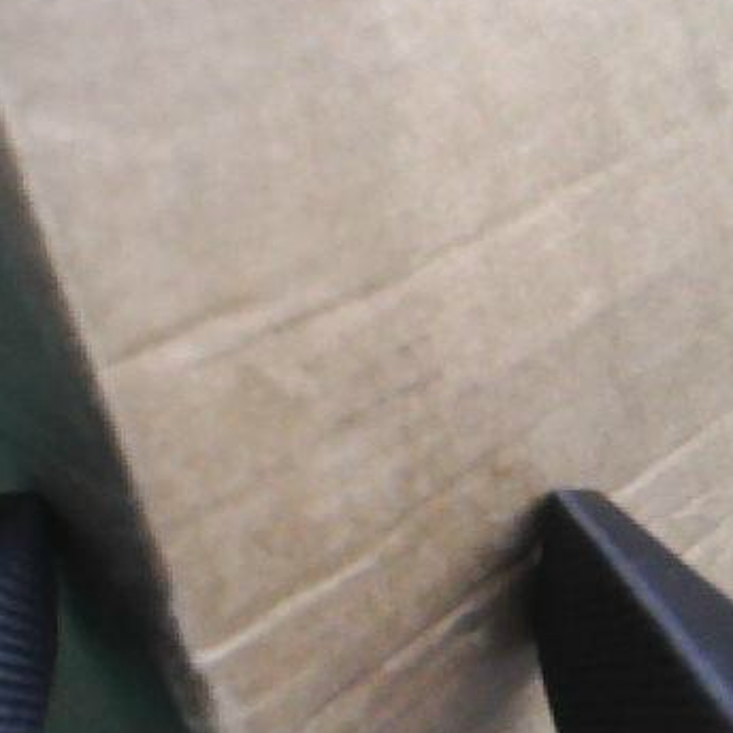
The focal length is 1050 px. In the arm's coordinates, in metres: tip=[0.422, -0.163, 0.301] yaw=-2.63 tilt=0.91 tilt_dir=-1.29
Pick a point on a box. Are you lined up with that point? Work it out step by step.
Box: at (435, 152)
Going straight down, the gripper lands at: (312, 567)
Gap right in the picture ≈ 0.001 m
Gap up in the picture ≈ 0.028 m
Picture right, in the arm's axes = (cos(yaw), sin(yaw)) = (cos(-2.63), sin(-2.63)) = (-0.872, -0.490)
Picture up, in the arm's axes = (-sin(yaw), cos(yaw)) = (0.490, -0.872)
Move = gap right × picture right + gap up × picture up = 0.001 × (-0.872, -0.490) + 0.028 × (0.490, -0.872) = (0.013, -0.025) m
Target = tip + move = (0.422, -0.163) + (0.013, -0.025) = (0.435, -0.188) m
Length of the move = √(0.013² + (-0.025)²) = 0.028 m
Lined up (within 0.02 m)? 0.028 ≥ 0.02, so no
